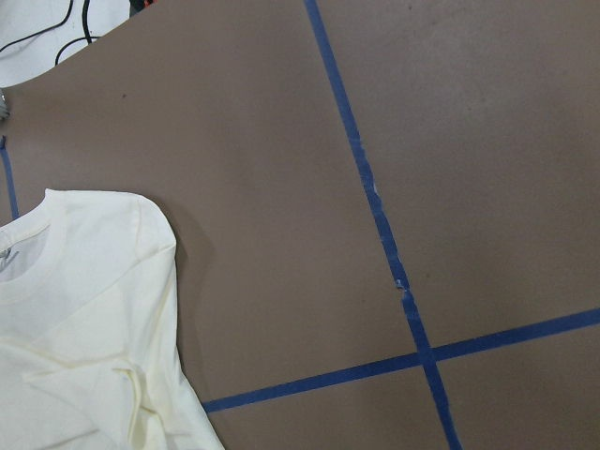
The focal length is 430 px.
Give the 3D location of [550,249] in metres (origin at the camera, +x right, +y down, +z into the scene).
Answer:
(0.173, 0.018, 0.300)

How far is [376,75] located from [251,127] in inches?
4.65

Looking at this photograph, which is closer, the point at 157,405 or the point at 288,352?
the point at 288,352

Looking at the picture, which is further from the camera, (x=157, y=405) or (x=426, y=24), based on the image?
(x=157, y=405)

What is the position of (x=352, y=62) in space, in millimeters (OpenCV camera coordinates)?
(43, -135, 363)

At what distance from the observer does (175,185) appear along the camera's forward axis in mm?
421

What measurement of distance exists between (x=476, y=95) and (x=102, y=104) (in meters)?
0.371

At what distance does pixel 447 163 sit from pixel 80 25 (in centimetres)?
57.5

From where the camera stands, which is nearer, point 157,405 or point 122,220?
point 157,405

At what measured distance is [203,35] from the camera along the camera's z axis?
42.0 centimetres

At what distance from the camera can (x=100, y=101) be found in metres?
0.463

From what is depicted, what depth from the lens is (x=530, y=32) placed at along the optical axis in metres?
0.315

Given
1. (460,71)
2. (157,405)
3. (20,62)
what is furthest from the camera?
(20,62)

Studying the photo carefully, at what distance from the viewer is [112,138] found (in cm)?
45.4

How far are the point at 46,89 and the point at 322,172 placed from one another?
1.161ft

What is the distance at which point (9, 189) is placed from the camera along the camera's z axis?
50.7cm

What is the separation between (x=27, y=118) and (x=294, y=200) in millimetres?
354

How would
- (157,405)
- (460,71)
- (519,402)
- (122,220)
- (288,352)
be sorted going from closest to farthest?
(519,402)
(460,71)
(288,352)
(157,405)
(122,220)

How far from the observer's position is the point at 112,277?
0.441 meters

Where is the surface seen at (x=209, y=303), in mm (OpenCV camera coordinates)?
(-84, 73, 398)

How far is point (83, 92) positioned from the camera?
0.473 metres

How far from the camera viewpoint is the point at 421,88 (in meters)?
0.340

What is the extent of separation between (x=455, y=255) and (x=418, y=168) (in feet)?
0.237
